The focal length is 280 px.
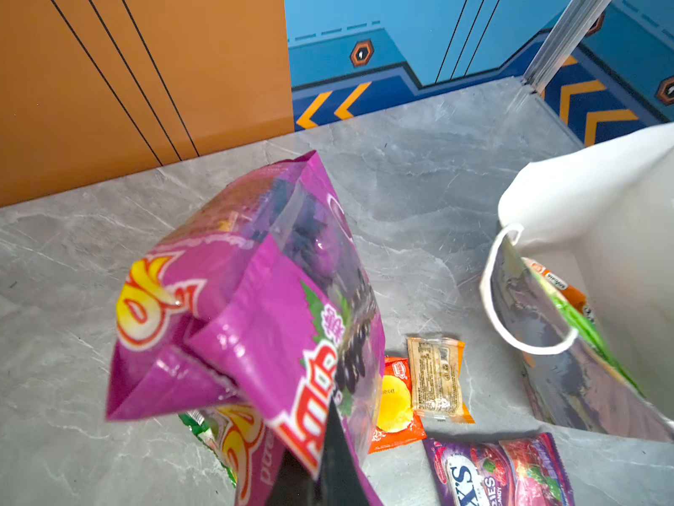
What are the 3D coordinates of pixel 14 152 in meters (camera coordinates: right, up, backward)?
(-0.517, 0.151, -0.414)

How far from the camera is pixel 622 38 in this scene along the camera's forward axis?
0.559 m

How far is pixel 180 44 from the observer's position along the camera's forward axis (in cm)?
38.8

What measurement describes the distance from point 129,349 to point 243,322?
0.031 metres

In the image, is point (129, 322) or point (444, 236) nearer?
point (129, 322)

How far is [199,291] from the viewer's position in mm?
60

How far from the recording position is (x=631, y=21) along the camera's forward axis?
0.543 m

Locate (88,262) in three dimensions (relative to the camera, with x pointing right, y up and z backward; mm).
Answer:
(-405, -15, -433)

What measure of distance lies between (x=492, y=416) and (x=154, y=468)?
1.434 feet

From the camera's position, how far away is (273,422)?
0.060 m

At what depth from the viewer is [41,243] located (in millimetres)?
439

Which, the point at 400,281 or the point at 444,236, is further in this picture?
the point at 444,236

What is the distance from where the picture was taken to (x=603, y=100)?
613 millimetres

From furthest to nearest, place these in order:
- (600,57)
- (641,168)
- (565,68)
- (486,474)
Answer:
1. (565,68)
2. (600,57)
3. (486,474)
4. (641,168)

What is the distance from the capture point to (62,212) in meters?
0.463

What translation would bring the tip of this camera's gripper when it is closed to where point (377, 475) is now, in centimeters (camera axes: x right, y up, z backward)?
(5.6, -20.7, -26.3)

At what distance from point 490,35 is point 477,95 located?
10.0 cm

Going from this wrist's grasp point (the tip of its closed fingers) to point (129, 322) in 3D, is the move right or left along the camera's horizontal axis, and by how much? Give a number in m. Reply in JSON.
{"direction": "left", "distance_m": 0.043}

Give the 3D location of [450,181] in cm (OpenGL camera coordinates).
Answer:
(20.9, 12.5, -54.4)

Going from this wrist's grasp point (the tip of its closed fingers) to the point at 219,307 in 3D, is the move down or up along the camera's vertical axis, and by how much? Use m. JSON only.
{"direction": "up", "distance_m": 0.039}

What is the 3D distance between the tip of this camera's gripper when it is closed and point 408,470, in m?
0.349

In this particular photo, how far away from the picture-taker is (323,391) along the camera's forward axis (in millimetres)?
76

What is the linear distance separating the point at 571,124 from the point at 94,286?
3.288 ft

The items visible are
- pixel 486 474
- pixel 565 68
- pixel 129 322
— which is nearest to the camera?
pixel 129 322

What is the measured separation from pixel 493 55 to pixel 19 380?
0.991 m

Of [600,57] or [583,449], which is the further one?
[600,57]

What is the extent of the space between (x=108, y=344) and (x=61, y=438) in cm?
11.2
